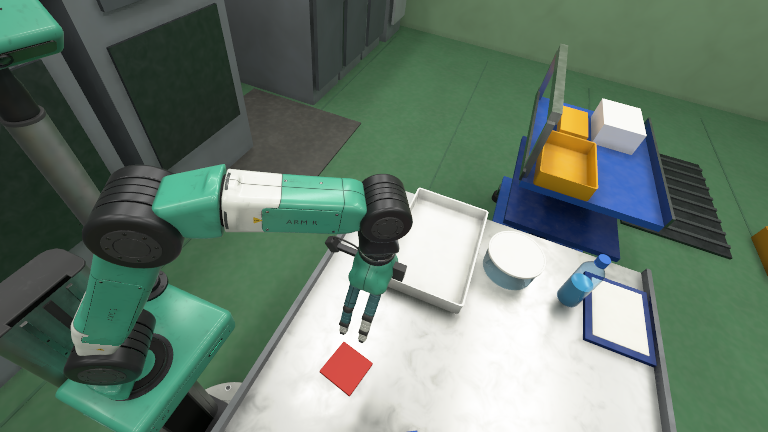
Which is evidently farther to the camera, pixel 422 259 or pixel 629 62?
pixel 629 62

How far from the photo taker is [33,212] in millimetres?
1433

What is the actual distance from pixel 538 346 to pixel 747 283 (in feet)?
7.982

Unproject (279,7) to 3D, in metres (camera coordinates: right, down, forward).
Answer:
(-0.811, -1.618, 2.781)

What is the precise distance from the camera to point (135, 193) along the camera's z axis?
0.407 meters

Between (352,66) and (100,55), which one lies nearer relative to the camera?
(100,55)

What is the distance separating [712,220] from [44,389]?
167.62 inches

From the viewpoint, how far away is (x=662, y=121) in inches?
149.62

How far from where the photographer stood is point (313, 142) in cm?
291.3

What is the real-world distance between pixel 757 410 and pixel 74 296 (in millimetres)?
2898

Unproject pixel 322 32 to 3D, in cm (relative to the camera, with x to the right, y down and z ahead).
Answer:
(-49.8, -148.5, 290.1)

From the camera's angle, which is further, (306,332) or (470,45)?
(470,45)

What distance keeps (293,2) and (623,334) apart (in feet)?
9.587

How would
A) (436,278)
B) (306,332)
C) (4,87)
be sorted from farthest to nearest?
1. (436,278)
2. (306,332)
3. (4,87)

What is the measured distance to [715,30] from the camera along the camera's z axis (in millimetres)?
3693

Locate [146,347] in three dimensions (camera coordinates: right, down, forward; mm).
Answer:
(-449, 249, 678)

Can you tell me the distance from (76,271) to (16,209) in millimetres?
1097

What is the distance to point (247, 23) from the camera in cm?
298.0

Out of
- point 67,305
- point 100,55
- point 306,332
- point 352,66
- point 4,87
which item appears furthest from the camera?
point 352,66

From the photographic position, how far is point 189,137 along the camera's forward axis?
7.005ft

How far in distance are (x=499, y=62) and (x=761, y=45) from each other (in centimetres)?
253.7

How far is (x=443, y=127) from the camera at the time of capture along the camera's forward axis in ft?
10.782

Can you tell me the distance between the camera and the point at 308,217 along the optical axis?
445 mm
